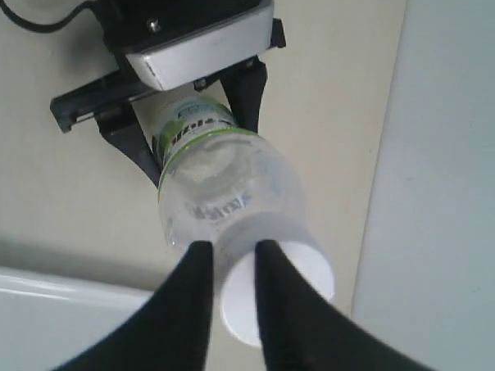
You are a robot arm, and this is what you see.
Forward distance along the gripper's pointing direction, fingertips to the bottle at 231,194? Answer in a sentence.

To be level with the bottle at 231,194, the gripper must still advance 3.6 centimetres.

